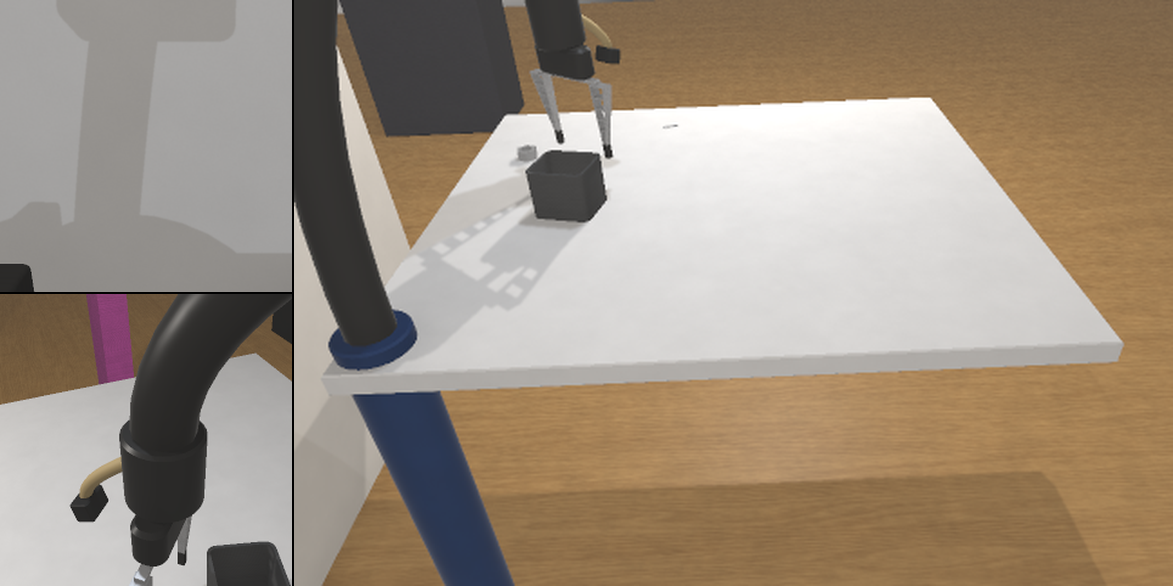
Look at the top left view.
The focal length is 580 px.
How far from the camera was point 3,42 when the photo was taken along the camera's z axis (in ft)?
0.59

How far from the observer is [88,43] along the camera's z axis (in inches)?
6.97

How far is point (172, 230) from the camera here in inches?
7.58

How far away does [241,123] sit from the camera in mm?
177

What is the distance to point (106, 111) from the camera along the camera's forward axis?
0.600 ft
